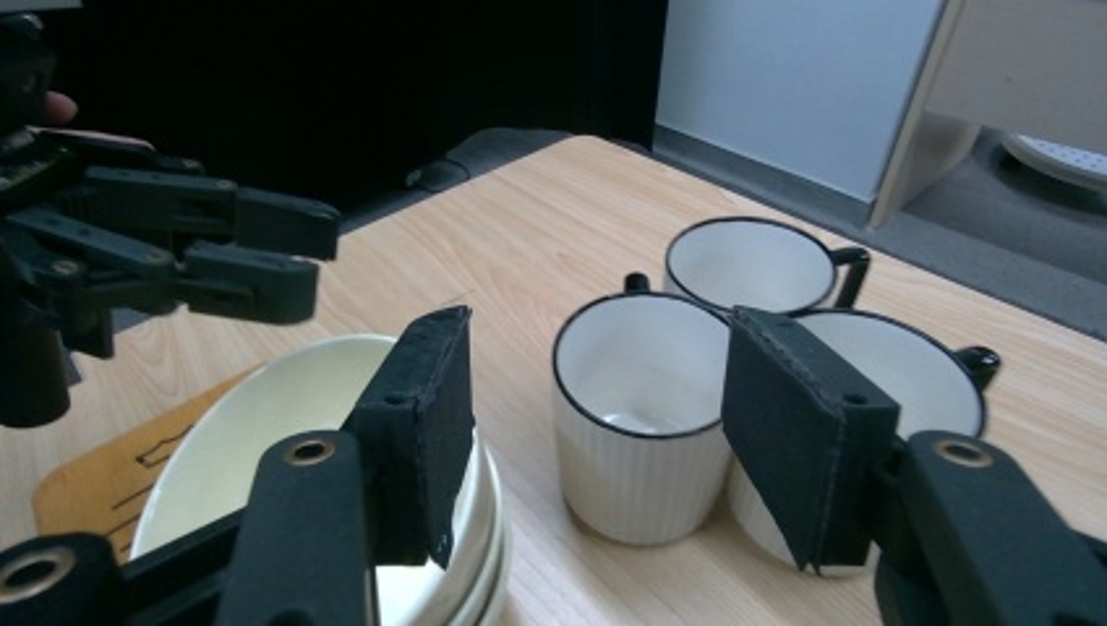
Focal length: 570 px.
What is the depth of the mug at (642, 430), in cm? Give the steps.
True span ≈ 13.7 cm
Endpoints: (636, 275), (647, 543)
Span in pixels = √((647 - 636)² + (543 - 275)²) = 268 px
Depth = focal length × true span / span in pixels = 570 × 13.7 / 268 = 29.1 cm
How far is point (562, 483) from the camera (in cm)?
29.3
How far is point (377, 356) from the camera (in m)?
0.219
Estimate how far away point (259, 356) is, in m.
0.399
